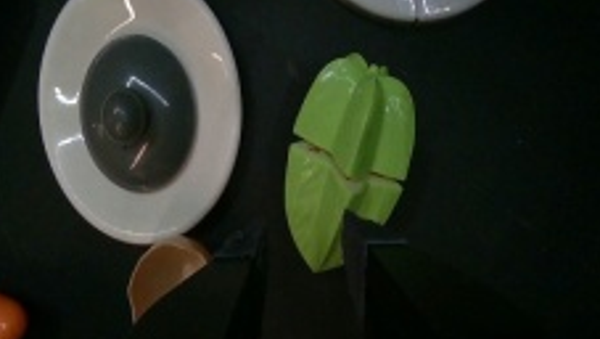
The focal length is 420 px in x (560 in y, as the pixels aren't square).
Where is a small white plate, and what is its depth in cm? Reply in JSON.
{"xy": [125, 1], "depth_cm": 20.3}
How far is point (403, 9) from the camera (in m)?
0.20
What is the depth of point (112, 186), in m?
0.21
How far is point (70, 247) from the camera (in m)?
0.23
